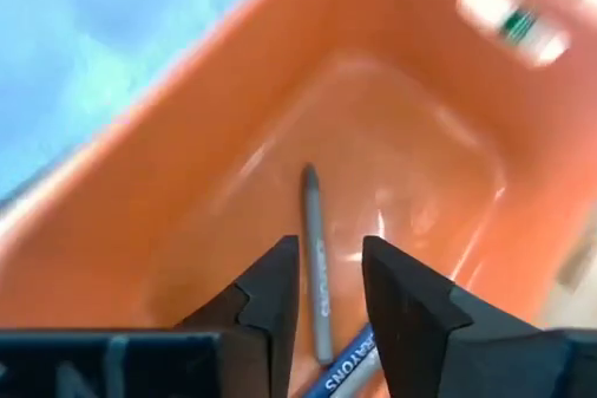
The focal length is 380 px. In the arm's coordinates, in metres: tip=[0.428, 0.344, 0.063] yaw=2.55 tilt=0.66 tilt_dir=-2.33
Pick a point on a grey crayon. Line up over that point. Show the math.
Grey crayon: at (316, 257)
Where the gripper would land: (308, 273)
Gap right in the image ≈ 0.004 m
Gap up in the image ≈ 0.007 m
Image right, in the arm's axes = (cos(yaw), sin(yaw)) = (cos(2.55), sin(2.55)) = (-0.830, 0.558)
Image up, in the arm's axes = (-sin(yaw), cos(yaw)) = (-0.558, -0.830)
Move = gap right × image right + gap up × image up = 0.004 × (-0.830, 0.558) + 0.007 × (-0.558, -0.830) = (-0.007, -0.004) m
New position = tip + move = (0.428, 0.344) + (-0.007, -0.004) = (0.421, 0.340) m
Distance to move = √((-0.007)² + (-0.004)²) = 0.008 m
Lined up to begin with (within 0.02 m)? 0.008 < 0.02, so yes
